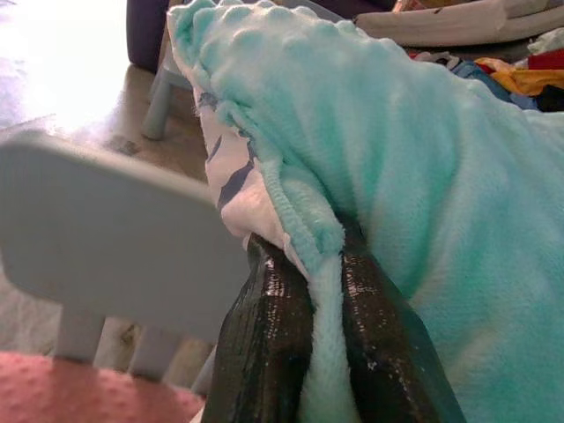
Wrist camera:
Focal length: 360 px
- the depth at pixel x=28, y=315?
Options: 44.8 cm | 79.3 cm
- 79.3 cm
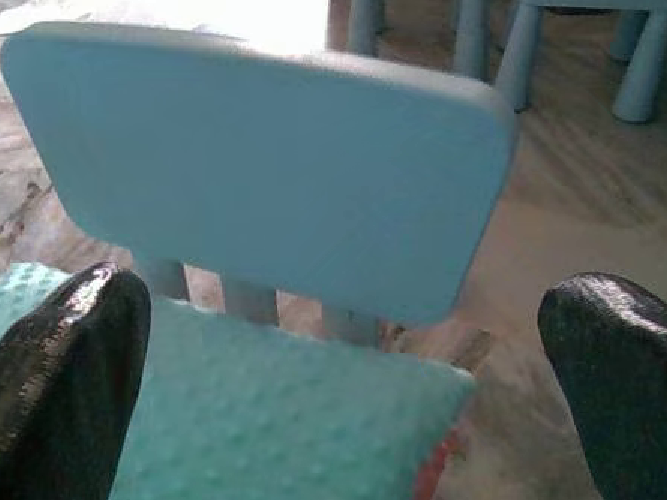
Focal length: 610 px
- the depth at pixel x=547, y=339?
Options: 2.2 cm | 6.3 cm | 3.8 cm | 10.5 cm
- 10.5 cm
